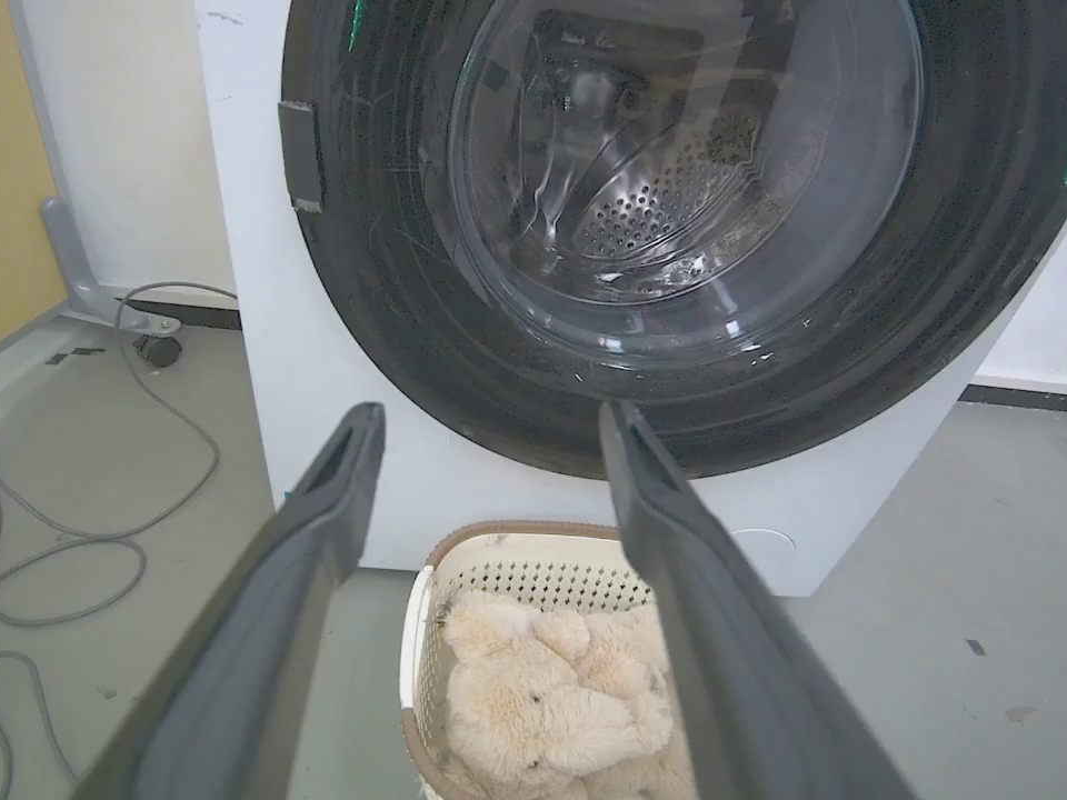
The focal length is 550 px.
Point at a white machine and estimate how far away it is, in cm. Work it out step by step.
Position in the image: (702, 209)
Edge pixels: (240, 297), (1014, 297)
Size in the image = 1014 − 240 = 774 px
True size ≈ 55.5 cm
Depth = focal length × true size ÷ size in the image = 550 × 55.5 ÷ 774 = 39.4 cm
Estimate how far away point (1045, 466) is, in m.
0.959
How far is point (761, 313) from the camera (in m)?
0.445
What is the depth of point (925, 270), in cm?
37.2
